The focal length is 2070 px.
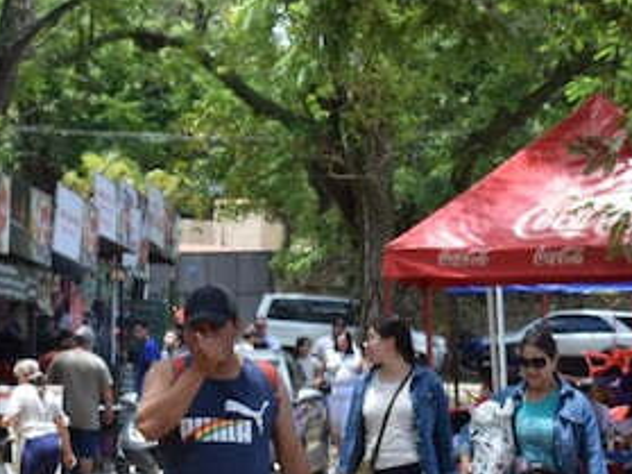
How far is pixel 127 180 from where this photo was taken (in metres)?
33.1

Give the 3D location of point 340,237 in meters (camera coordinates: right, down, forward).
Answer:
(0.53, 0.00, 43.80)

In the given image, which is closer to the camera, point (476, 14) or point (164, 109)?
point (476, 14)

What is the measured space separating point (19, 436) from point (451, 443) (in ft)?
24.3

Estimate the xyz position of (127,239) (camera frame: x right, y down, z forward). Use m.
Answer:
(-2.79, 0.04, 30.84)

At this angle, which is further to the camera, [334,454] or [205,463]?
[334,454]

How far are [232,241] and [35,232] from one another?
131 feet

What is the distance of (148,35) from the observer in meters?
34.9

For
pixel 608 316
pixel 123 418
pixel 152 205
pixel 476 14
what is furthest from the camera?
pixel 608 316

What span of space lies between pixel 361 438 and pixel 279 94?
23.2 m

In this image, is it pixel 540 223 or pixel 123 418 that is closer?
pixel 540 223

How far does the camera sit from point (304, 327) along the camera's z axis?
43.4m

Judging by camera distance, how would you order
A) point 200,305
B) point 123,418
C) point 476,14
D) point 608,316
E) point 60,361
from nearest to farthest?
1. point 200,305
2. point 476,14
3. point 60,361
4. point 123,418
5. point 608,316

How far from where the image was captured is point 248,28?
15.6m

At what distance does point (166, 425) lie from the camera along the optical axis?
270 inches

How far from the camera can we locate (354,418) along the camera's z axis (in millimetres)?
9969

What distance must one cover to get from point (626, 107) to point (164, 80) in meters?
28.3

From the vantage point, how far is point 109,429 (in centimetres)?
2565

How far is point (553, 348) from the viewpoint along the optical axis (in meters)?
9.50

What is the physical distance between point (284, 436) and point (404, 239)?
8.81m

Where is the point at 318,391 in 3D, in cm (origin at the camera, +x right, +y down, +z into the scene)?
(2, 166, 2231)

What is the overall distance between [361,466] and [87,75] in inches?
1180

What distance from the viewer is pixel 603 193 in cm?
1617
